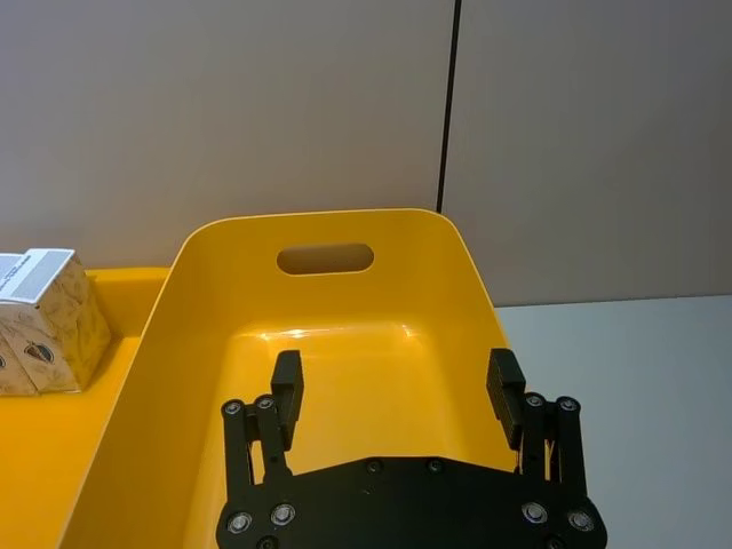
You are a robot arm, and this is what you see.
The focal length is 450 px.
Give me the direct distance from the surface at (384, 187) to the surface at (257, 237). 10.9 cm.
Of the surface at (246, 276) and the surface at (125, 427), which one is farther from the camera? The surface at (246, 276).
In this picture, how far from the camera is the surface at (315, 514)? 11.0 cm.
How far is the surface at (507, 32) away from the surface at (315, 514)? 29.7 cm.
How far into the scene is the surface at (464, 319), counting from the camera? 31.8 cm.
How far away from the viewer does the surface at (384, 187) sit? 35.5 cm.
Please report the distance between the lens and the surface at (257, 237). 35.9 cm.
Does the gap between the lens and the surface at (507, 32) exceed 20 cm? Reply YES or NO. YES.
